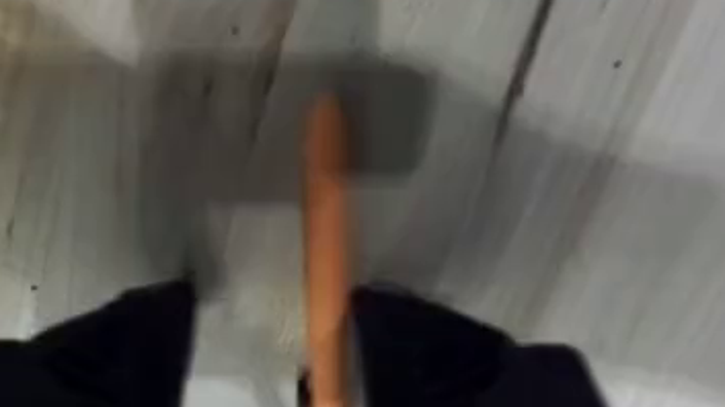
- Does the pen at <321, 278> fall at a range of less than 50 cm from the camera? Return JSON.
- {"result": true}
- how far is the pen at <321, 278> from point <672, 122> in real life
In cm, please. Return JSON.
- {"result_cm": 9.6}
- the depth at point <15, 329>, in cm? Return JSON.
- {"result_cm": 19.3}
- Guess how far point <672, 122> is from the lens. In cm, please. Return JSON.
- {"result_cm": 19.9}
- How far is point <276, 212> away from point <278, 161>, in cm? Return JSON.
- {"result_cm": 1.4}
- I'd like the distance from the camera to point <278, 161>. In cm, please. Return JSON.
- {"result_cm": 18.7}
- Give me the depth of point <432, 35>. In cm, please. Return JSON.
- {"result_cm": 18.2}
